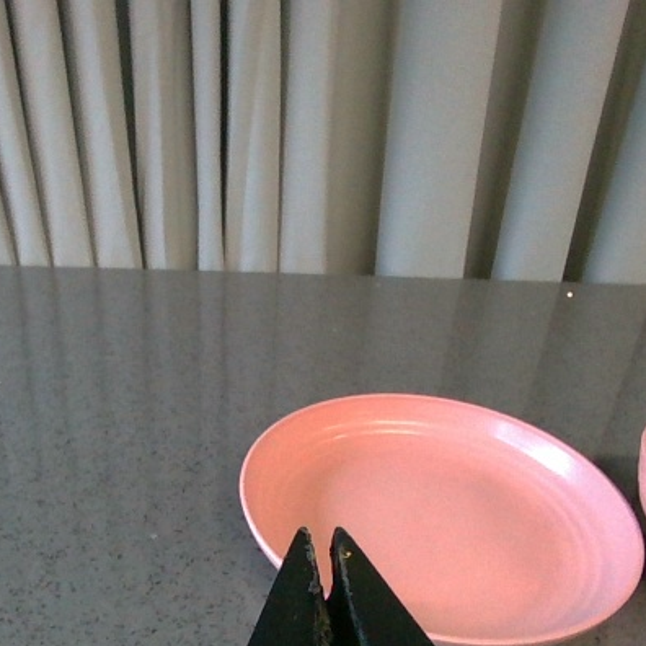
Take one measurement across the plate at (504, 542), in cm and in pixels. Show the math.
Actual size ≈ 19.1 cm
Edges: (271, 427), (619, 606)
Apparent size = √((619 − 271)² + (606 − 427)²) = 391 px
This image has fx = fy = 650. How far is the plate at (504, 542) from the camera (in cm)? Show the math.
Depth = focal length × actual size / apparent size = 650 × 19.1 / 391 = 31.8 cm
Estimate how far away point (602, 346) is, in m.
0.570
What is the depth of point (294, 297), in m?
0.653
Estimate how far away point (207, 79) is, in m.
0.603
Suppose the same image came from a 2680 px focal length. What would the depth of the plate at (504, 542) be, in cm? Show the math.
Depth = focal length × actual size / apparent size = 2680 × 19.1 / 391 = 130.9 cm
